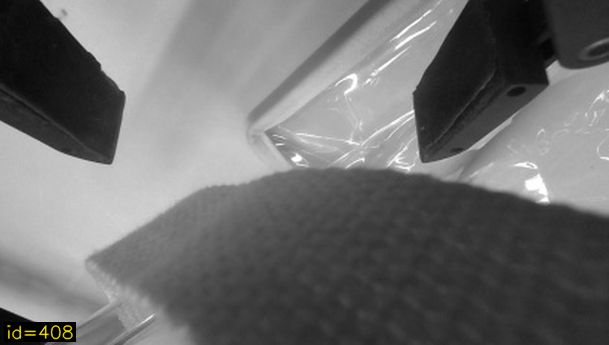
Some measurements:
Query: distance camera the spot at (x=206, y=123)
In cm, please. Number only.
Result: 17.7
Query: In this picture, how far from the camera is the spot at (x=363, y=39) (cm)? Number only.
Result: 12.2
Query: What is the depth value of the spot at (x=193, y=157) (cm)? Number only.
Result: 19.6
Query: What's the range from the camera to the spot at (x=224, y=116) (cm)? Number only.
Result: 17.1
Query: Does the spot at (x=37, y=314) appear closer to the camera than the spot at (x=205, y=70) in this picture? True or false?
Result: false
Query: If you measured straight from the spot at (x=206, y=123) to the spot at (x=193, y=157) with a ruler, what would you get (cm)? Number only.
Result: 3.0
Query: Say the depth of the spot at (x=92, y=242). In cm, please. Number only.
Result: 28.7
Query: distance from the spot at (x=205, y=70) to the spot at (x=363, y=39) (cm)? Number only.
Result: 7.8
